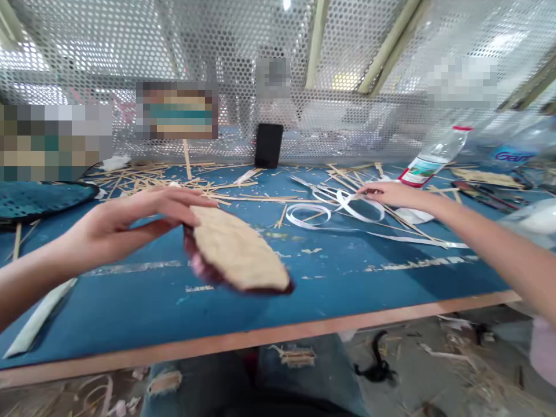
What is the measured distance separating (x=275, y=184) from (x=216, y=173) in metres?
0.19

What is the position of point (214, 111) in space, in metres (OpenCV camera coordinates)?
(-0.160, -0.321, 0.447)

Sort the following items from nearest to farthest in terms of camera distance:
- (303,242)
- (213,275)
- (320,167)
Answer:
(213,275) → (303,242) → (320,167)

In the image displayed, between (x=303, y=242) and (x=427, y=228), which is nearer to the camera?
(x=303, y=242)

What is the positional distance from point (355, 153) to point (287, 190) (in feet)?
1.55

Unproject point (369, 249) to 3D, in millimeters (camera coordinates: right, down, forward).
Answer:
(162, 99, 353)

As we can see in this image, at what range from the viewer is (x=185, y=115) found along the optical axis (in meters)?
0.42

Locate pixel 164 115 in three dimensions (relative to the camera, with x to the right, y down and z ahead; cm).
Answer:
(-26.3, -28.6, 39.9)

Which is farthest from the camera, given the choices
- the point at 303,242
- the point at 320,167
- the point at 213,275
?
the point at 320,167

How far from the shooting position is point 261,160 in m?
0.57

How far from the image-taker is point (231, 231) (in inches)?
9.26

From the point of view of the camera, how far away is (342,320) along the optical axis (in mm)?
240

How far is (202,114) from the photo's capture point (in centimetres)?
43.8

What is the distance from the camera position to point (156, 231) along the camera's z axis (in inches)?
6.23

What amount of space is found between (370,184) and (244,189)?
0.29 meters

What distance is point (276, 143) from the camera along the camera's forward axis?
1.842 ft

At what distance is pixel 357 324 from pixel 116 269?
0.35 meters

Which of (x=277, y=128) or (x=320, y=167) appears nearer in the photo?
(x=277, y=128)

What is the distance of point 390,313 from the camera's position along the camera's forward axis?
26.0 centimetres

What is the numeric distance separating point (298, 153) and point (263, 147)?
0.23m

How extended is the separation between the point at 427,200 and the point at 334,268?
22.0 centimetres

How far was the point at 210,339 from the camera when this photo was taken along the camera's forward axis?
0.20 metres
